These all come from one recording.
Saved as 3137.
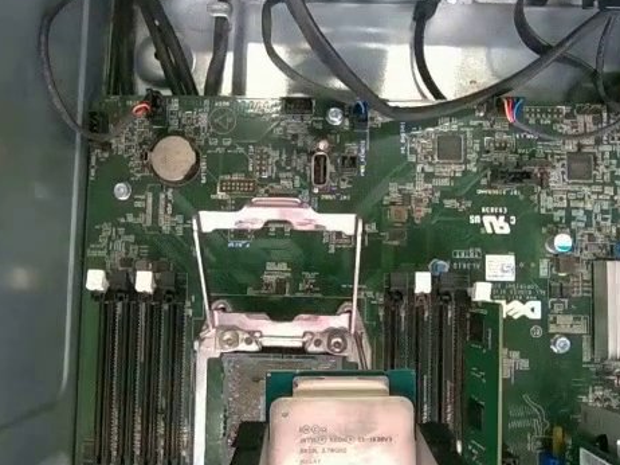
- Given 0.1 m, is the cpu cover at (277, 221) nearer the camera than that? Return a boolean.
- False
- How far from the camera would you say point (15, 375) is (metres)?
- Approximately 0.190 m.
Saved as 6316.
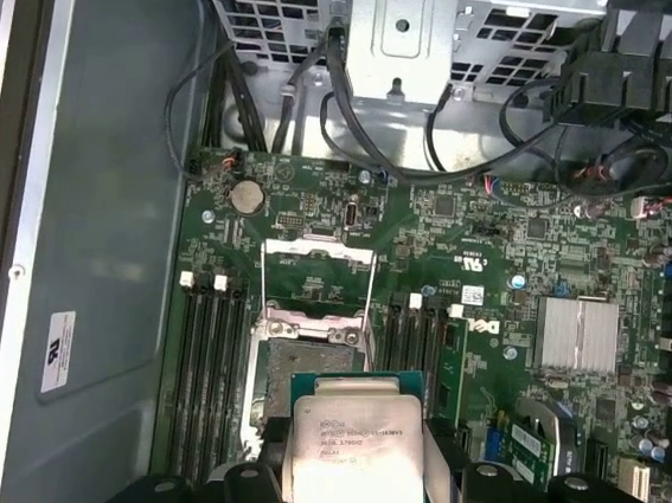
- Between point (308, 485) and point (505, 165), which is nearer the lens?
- Point (308, 485).
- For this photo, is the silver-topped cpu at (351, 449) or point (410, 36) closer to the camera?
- The silver-topped cpu at (351, 449).
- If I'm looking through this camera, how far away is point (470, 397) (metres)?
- Approximately 0.285 m.
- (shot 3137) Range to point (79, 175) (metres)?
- Approximately 0.235 m.
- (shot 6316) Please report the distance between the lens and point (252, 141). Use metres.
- Approximately 0.307 m.
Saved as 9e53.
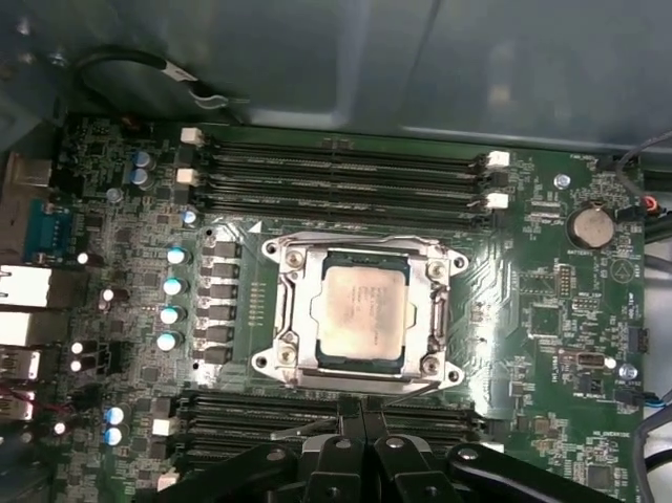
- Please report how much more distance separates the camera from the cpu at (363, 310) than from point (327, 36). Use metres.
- Approximately 0.055 m.
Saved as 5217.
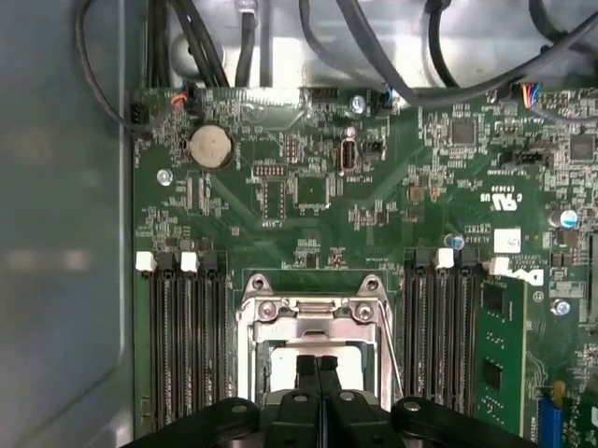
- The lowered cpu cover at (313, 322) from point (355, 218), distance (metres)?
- Approximately 0.054 m.
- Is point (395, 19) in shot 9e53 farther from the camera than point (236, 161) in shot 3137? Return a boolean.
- False
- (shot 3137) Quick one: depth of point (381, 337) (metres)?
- Approximately 0.231 m.
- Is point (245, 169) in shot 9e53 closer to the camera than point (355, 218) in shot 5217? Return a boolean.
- False
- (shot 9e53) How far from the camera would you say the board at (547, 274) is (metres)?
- Approximately 0.209 m.
